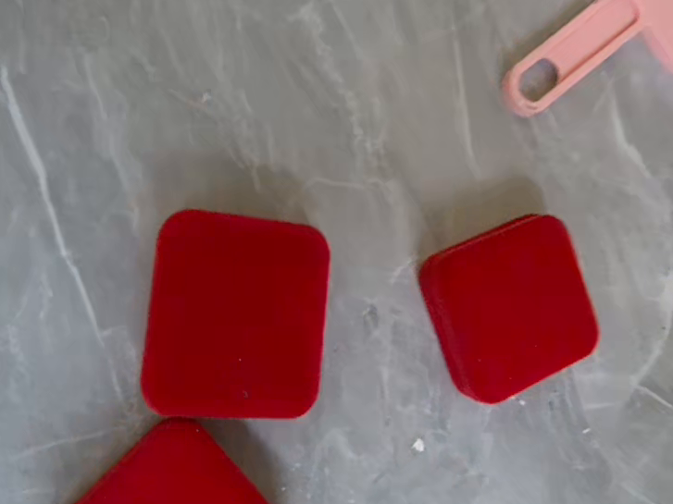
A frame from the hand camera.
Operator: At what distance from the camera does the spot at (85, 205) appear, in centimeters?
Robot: About 20.8 cm.
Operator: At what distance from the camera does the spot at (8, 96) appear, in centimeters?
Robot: About 20.6 cm.
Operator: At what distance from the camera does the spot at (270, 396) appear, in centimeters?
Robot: About 19.8 cm.
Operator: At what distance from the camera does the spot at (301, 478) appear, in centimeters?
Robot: About 21.9 cm.
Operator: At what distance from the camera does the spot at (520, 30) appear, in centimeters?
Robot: About 25.7 cm.
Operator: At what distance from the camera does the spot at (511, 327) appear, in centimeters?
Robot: About 22.2 cm.
